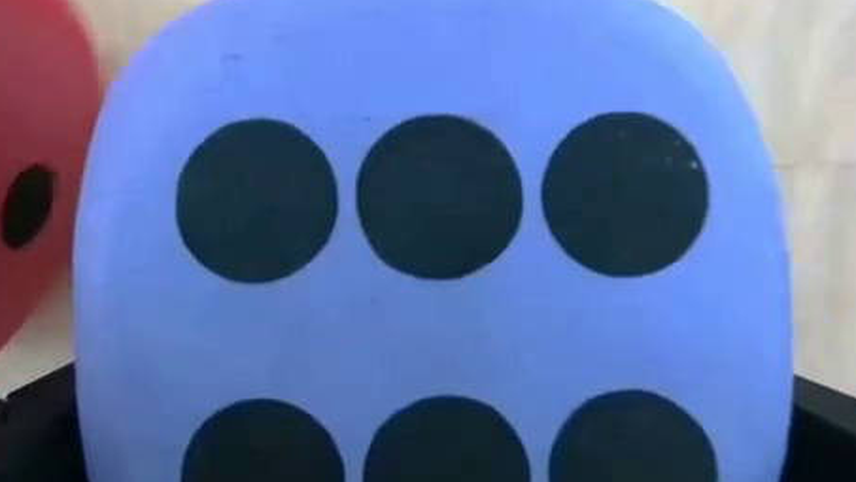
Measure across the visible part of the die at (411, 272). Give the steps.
Real span ≈ 7.5 cm
Endpoints: (74, 272), (788, 272)
Apparent span = 788 − 74 = 714 px
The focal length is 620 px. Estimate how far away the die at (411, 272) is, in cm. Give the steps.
Depth = focal length × real span ÷ apparent span = 620 × 7.5 ÷ 714 = 6.5 cm
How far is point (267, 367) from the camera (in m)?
0.063
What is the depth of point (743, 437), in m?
0.062
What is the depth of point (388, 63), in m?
0.062
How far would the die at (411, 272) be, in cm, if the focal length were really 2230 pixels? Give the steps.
Depth = focal length × real span ÷ apparent span = 2230 × 7.5 ÷ 714 = 23.4 cm
